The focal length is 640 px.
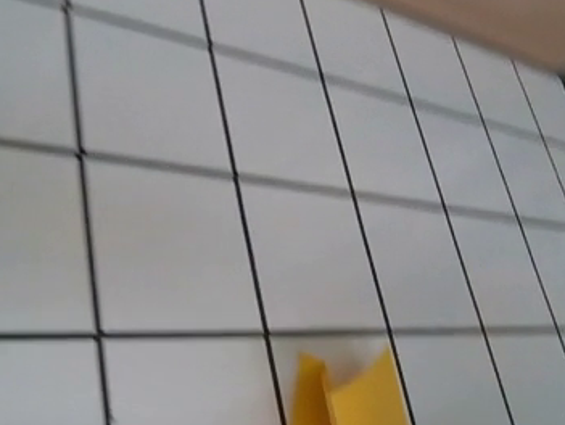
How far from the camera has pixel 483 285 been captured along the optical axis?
50.4cm

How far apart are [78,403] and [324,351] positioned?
0.154 meters

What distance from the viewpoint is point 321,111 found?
0.475 meters

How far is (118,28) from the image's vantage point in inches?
15.33

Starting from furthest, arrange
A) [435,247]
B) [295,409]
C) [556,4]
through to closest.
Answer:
[556,4], [435,247], [295,409]

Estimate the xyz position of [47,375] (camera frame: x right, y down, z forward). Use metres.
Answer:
(-0.104, 0.072, 0.269)

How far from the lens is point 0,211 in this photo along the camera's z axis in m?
0.290

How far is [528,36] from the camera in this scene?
0.746 m

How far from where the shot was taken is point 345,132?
18.94 inches

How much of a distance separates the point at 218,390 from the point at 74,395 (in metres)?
0.076

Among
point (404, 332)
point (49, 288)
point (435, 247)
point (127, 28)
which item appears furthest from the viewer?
point (435, 247)

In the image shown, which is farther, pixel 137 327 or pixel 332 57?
pixel 332 57

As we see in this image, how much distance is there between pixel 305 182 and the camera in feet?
1.411

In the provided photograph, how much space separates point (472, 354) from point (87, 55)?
325mm

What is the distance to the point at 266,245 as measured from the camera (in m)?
0.384

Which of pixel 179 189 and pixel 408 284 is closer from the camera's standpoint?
pixel 179 189

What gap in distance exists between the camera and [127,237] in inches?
12.89

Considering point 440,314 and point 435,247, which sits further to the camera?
point 435,247

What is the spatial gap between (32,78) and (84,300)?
0.127 metres

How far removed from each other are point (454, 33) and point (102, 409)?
0.533 metres

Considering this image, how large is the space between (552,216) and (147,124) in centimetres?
41.8

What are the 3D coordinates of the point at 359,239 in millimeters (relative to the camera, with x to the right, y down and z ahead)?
(51, 19, 439)

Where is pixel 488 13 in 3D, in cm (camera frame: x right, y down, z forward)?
(21.0, -20.3, 69.2)
